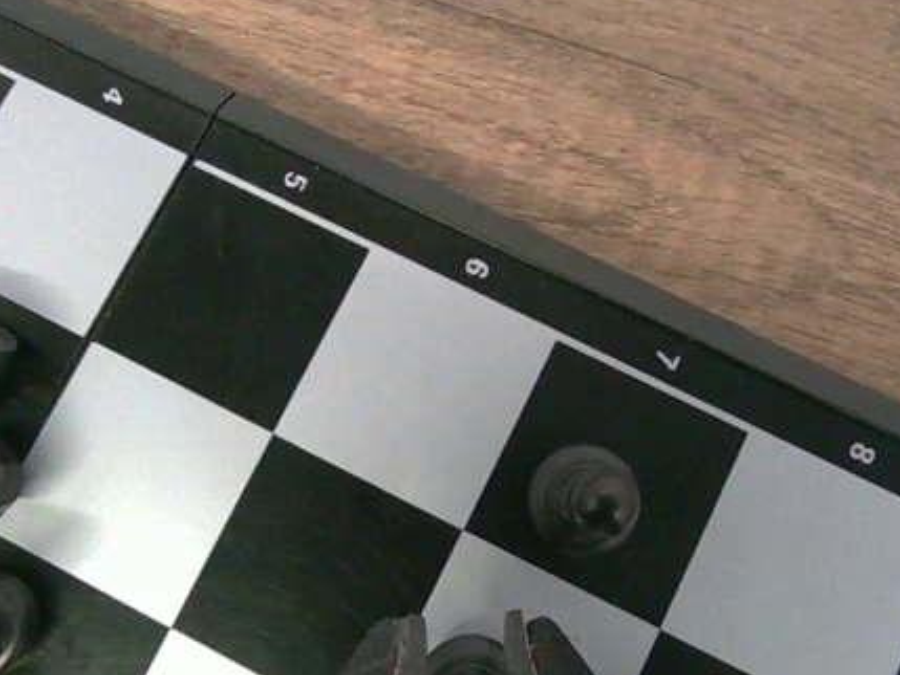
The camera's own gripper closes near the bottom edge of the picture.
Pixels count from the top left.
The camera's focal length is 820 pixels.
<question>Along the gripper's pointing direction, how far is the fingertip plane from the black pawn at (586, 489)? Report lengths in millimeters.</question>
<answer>Still 12 mm.</answer>
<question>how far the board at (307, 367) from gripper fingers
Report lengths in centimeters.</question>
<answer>It's 5.1 cm.</answer>
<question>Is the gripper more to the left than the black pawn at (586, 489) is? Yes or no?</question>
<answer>yes</answer>
